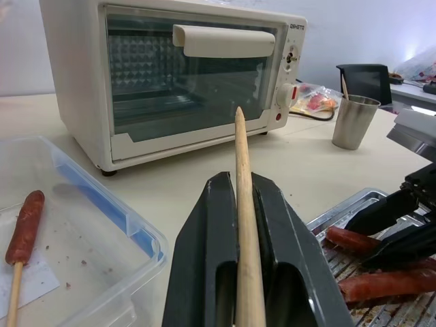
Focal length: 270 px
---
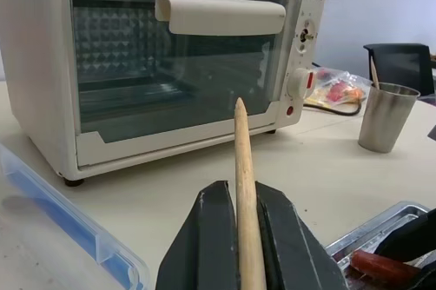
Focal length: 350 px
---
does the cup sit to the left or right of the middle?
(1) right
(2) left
1
